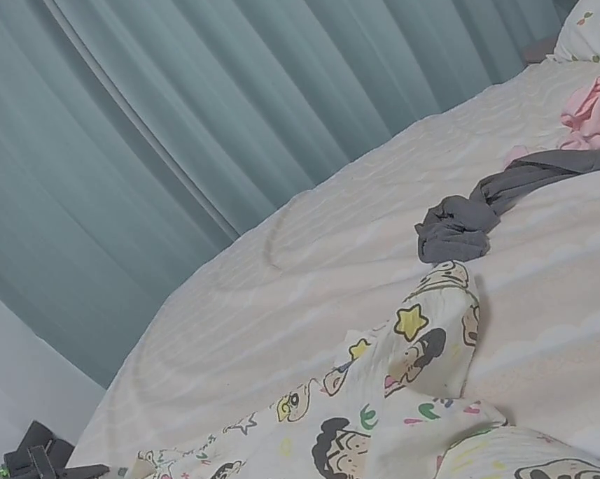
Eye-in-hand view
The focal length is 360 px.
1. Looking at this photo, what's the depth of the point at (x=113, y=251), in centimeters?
186.1
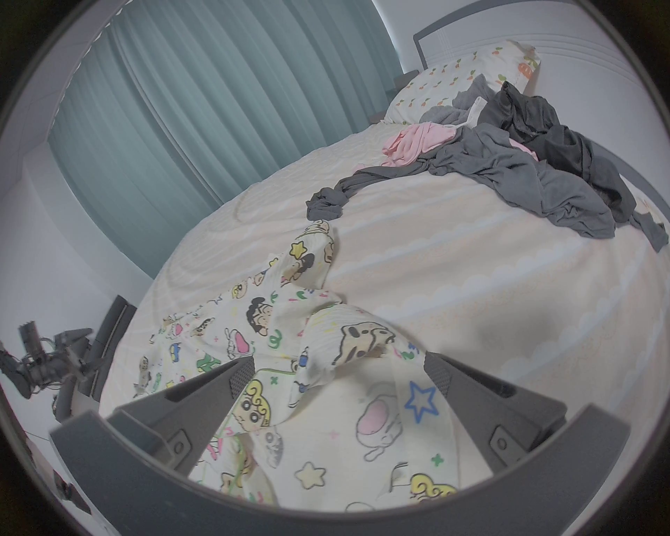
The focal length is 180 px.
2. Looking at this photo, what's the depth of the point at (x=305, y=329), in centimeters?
16.2
